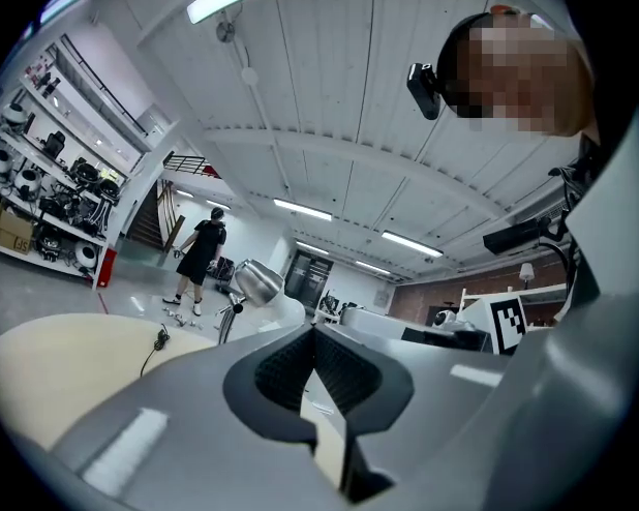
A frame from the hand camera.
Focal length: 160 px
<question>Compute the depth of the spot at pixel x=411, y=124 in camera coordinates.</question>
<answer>It's roughly 112.5 centimetres from the lens.</answer>
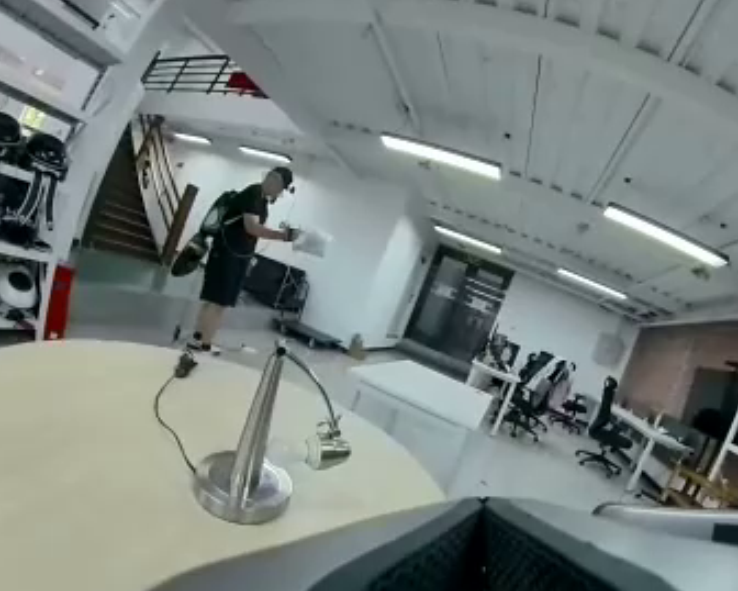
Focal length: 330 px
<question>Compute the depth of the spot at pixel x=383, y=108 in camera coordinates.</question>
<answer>It's roughly 345.8 centimetres from the lens.</answer>
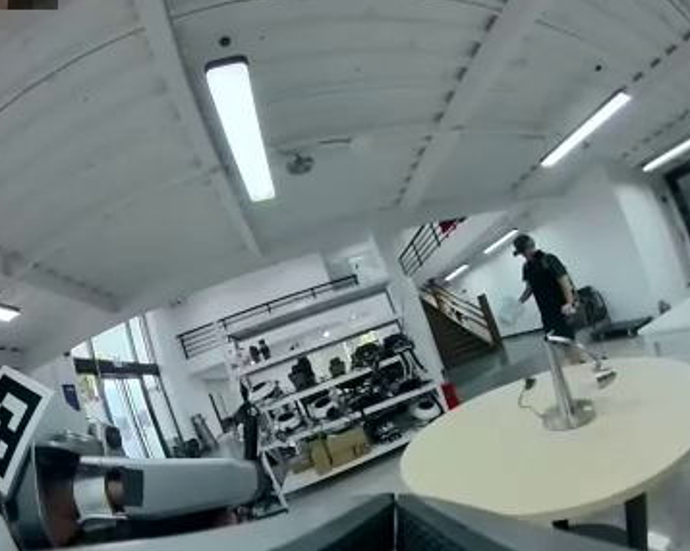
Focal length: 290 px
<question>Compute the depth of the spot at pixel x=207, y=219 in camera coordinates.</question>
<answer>It's roughly 290.3 centimetres from the lens.</answer>
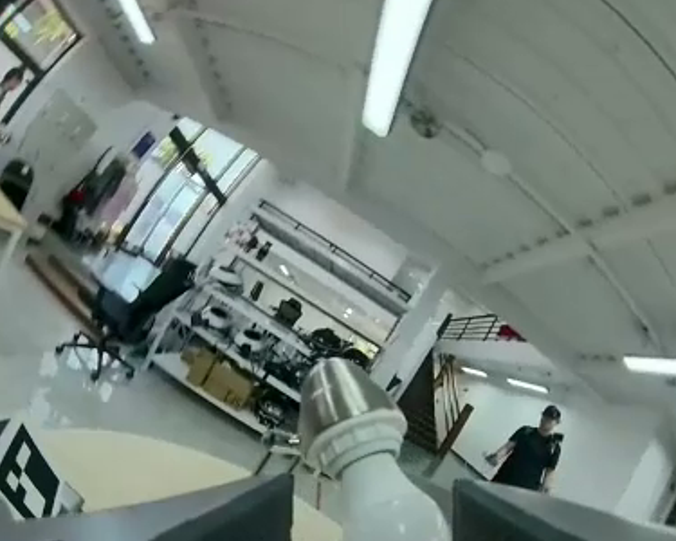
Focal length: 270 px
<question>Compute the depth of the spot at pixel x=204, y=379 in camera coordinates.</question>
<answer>It's roughly 226.8 centimetres from the lens.</answer>
